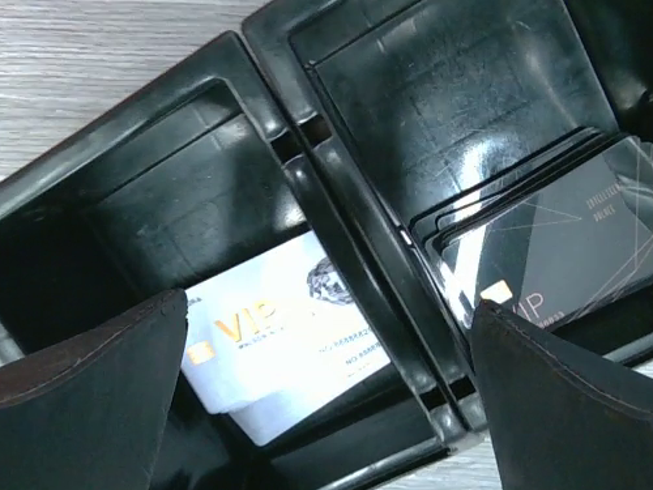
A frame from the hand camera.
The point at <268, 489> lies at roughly 22 centimetres from the camera.
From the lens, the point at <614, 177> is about 20 centimetres away.
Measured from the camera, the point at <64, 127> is 23 centimetres away.
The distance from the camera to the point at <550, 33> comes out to 20 centimetres.
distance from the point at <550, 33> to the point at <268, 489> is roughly 23 centimetres
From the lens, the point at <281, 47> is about 15 centimetres away.
